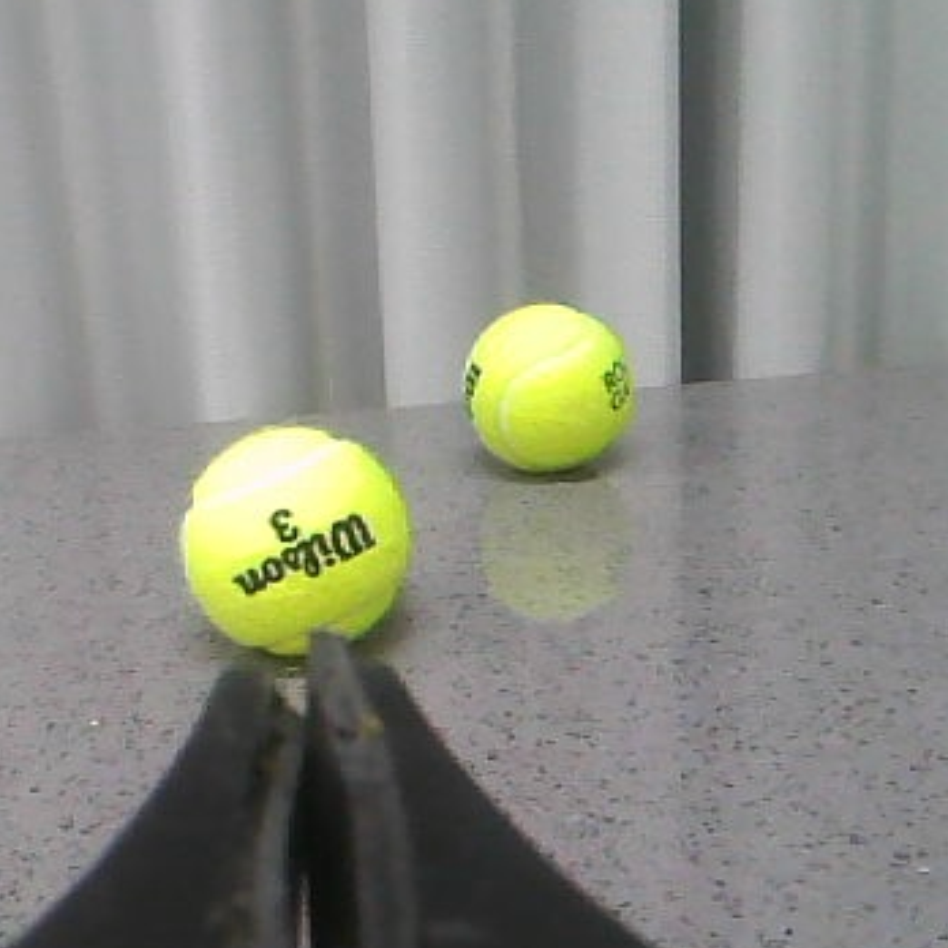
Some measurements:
Wider than 3 cm? I mean the ball located at (x=292, y=524). (yes/no)
Yes.
